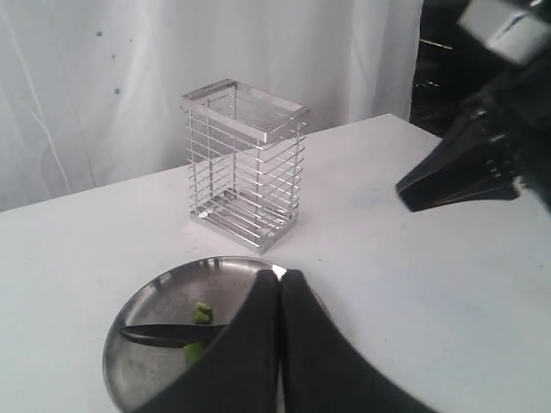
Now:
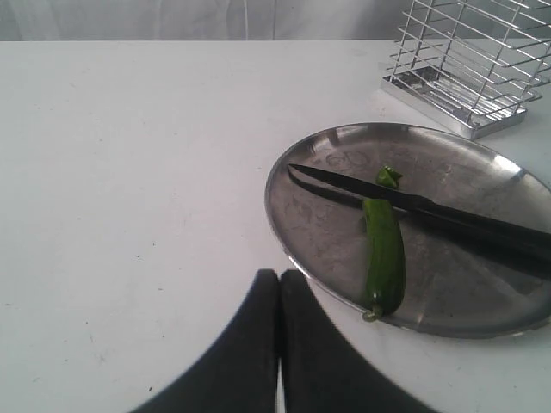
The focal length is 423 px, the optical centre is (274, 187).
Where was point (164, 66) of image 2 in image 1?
out of view
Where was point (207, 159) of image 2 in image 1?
[48, 344]
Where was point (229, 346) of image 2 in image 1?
on the gripper
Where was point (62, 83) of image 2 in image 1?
out of view
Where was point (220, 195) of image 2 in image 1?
[65, 379]
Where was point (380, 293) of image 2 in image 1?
out of view
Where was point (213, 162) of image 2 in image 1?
[54, 345]
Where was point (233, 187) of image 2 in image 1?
[76, 366]
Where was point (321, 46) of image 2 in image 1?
[137, 182]
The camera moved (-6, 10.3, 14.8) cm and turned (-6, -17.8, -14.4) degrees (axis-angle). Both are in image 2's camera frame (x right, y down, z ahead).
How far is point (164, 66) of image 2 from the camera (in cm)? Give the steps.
Match in image 1: out of view, so can't triangulate
Depth by eye ~ 60.0 cm
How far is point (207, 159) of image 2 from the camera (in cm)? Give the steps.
Match in image 1: (48, 344)
Lens distortion: small
With the camera's turn undone = (48, 344) rotated by (6, 17.8, 14.4) degrees = (178, 244)
Shift in y = 244 - 159 = 85 px
Pixels from centre = 244 - 187 = 57 px
Depth = (focal length * move down - pixels from centre * move ahead) / shift = (423 * 10.3 - 57 * 14.8) / 85 = (4356.9 - 843.6) / 85 = 3513.3 / 85 = 41.3 cm
